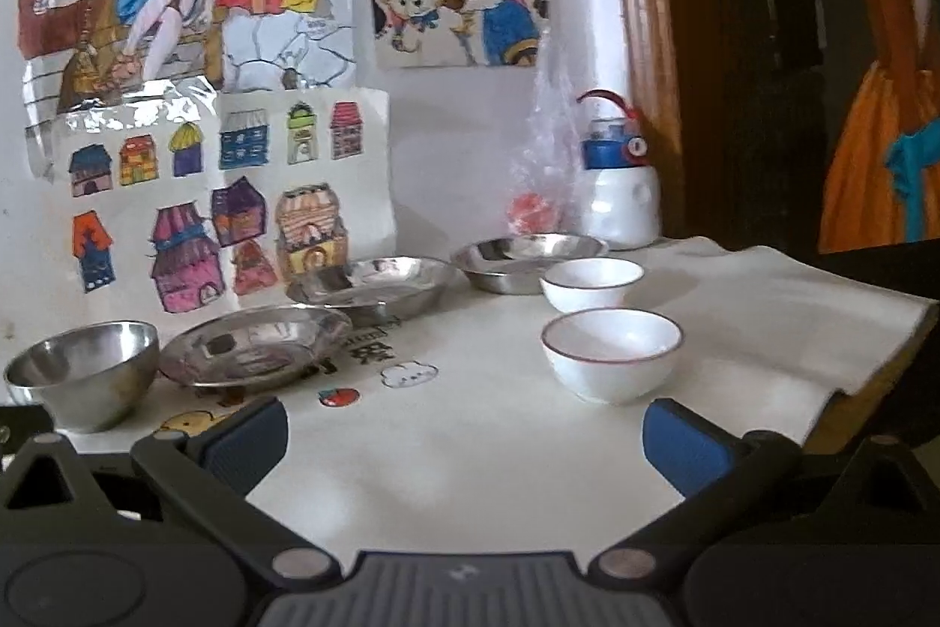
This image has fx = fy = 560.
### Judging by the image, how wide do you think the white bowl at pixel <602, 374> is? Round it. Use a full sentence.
To fit around the white bowl at pixel <602, 374>, the fingers should spread 7 cm.

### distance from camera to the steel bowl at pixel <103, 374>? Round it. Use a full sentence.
The steel bowl at pixel <103, 374> appears at a camera distance of 29 cm.

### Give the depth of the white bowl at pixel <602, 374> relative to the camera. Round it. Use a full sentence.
From where the picture was taken, the white bowl at pixel <602, 374> is about 30 cm away.

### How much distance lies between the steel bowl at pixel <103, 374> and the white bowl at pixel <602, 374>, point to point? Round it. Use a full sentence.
In the real scene, the steel bowl at pixel <103, 374> and the white bowl at pixel <602, 374> are separated by 30 cm, point to point.

